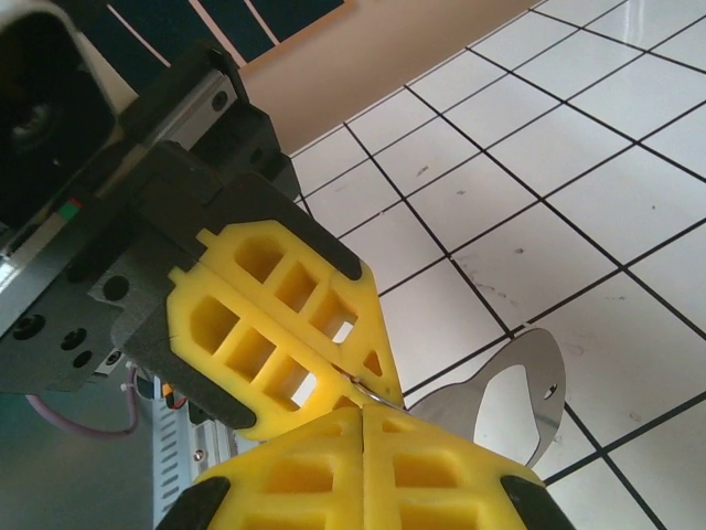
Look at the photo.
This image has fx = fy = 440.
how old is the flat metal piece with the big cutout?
Can't tell from the photo.
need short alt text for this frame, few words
Yellow gripper fingers holding flat metal piece
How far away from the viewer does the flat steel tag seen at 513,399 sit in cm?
30.8 cm
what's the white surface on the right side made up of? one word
Tiles
